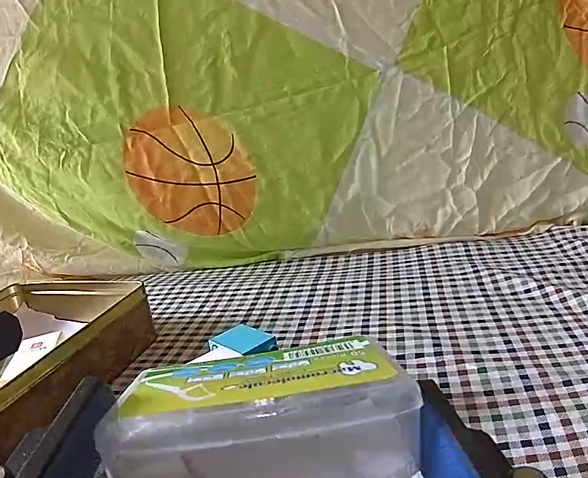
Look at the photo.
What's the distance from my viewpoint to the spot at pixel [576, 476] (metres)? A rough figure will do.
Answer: 0.16 m
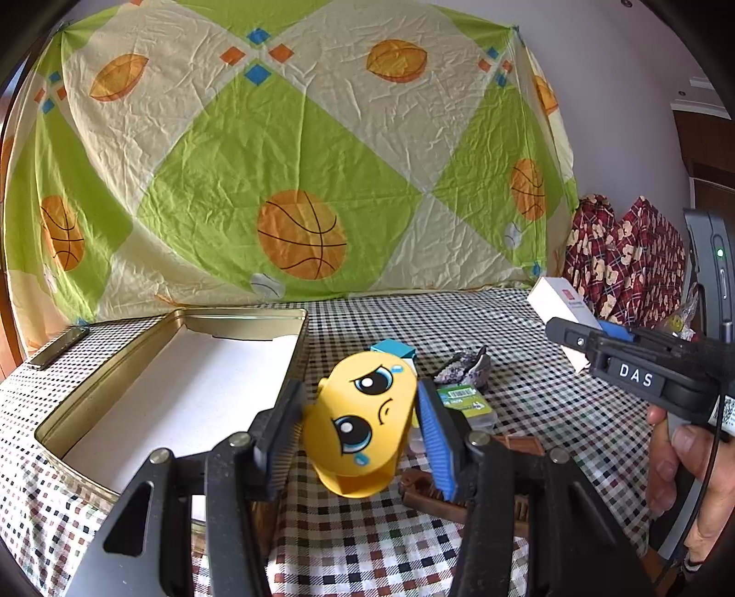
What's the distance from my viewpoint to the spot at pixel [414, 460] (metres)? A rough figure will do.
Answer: 0.19 m
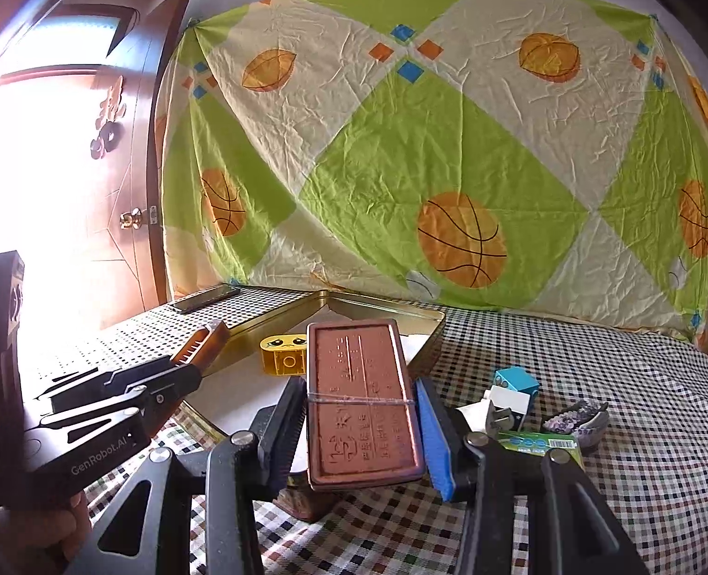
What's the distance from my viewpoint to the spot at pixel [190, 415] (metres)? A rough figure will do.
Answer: 0.17 m
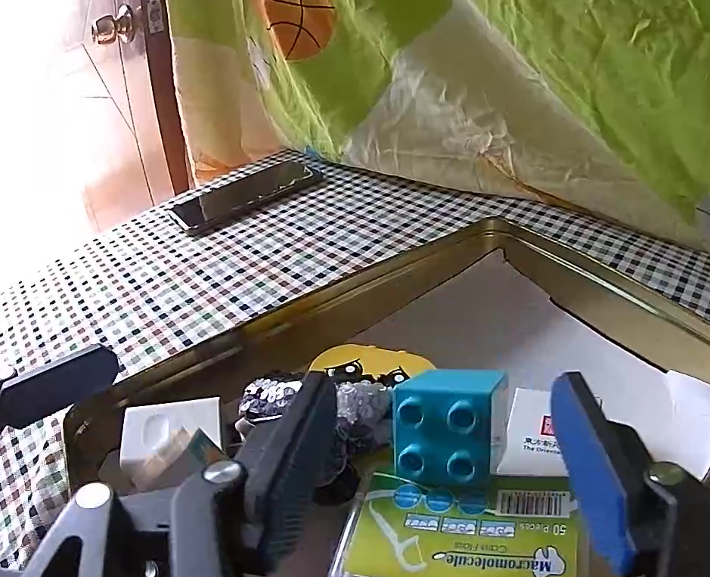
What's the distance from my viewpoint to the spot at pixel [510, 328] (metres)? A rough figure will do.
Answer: 0.26 m
